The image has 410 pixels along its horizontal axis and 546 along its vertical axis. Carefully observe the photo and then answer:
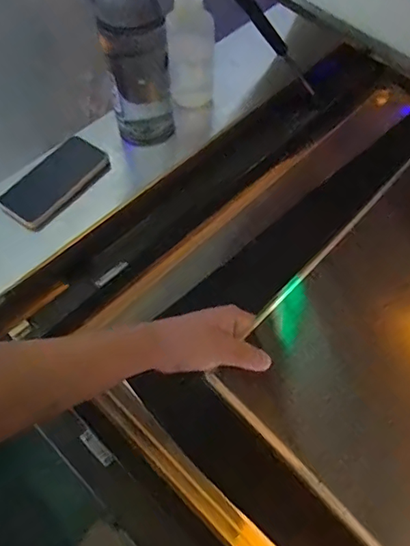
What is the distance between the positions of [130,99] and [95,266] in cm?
25.1

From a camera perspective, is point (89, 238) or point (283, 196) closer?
point (89, 238)

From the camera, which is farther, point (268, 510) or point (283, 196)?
point (283, 196)

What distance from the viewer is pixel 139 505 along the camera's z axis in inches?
23.91

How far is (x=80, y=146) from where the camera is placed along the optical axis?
76.2 centimetres

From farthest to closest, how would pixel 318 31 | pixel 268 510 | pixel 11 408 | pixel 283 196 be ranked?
pixel 318 31
pixel 283 196
pixel 268 510
pixel 11 408

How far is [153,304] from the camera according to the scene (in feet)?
2.374

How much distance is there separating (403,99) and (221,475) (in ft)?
2.371

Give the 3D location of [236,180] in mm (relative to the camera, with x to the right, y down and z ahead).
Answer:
(50, -145, 801)

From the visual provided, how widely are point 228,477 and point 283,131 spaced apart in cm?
53.9

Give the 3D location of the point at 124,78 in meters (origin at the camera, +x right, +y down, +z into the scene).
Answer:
(-0.113, -0.274, 0.724)

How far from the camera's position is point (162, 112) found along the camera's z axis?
2.590 feet

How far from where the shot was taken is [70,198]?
73.9 centimetres

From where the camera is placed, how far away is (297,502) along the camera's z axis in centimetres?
58.4

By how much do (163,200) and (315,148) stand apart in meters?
0.276

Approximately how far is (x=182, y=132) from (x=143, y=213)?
0.503ft

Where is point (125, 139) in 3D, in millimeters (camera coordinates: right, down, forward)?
(-120, -203, 780)

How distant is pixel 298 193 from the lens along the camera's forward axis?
2.657ft

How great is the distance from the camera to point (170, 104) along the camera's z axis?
79.0 cm

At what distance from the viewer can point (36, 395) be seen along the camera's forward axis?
0.477 metres

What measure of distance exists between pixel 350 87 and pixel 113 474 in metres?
0.741

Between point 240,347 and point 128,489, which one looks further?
point 128,489

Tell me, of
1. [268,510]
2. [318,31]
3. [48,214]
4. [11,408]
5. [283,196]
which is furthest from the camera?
[318,31]
